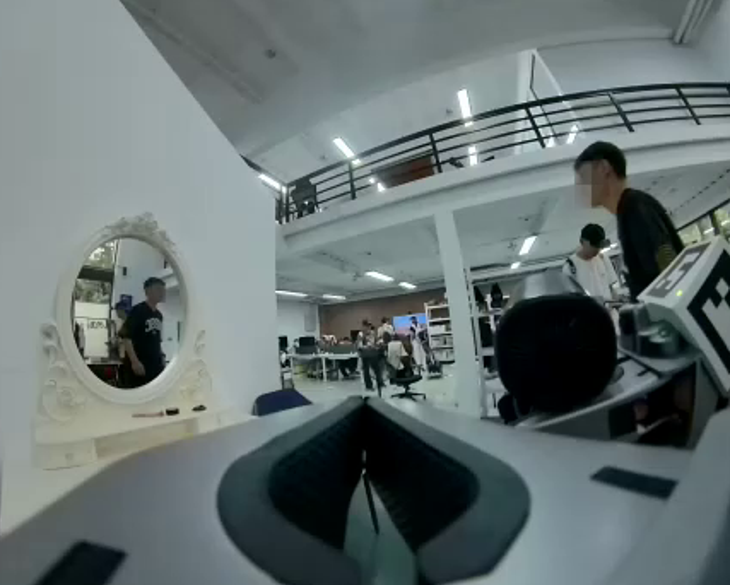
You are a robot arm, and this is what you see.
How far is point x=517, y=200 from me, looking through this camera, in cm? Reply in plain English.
Point x=517, y=200 has a depth from the camera of 255.7 cm.
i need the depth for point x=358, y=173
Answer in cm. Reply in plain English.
Measured from the camera, point x=358, y=173 is 347.4 cm away.
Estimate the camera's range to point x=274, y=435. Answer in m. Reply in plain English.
The distance between the lens and point x=274, y=435 is 0.077 m.
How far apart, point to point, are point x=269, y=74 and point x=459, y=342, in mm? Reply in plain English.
The distance from point x=269, y=74 to point x=459, y=342 is 4737 mm.
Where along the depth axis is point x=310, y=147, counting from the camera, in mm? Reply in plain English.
Measured from the camera, point x=310, y=147 is 4812 mm away.
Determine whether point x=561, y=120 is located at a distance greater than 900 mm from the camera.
yes
